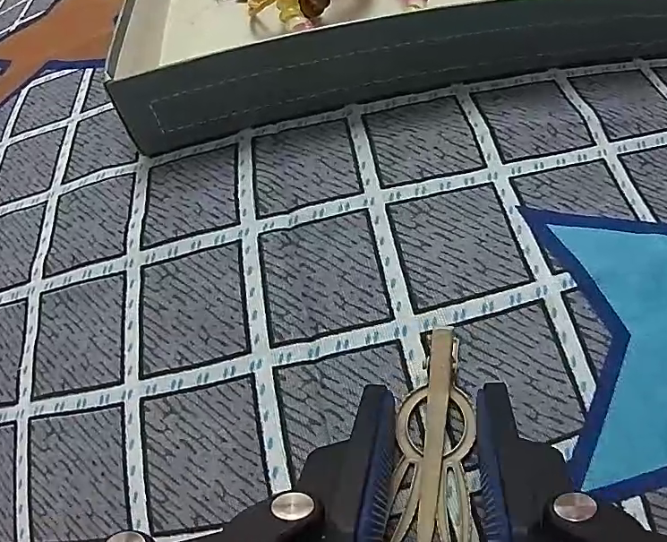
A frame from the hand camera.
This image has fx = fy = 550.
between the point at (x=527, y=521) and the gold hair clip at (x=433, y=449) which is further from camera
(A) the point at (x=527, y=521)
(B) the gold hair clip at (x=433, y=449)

B

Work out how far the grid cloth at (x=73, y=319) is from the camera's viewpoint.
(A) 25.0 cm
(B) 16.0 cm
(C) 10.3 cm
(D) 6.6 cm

B

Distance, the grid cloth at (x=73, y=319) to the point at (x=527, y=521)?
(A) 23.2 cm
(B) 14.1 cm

B

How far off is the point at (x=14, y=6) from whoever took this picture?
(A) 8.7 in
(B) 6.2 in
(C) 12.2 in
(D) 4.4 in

C

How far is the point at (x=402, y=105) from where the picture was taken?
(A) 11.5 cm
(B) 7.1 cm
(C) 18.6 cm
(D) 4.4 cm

C

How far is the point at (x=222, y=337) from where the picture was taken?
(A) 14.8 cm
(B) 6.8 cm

A

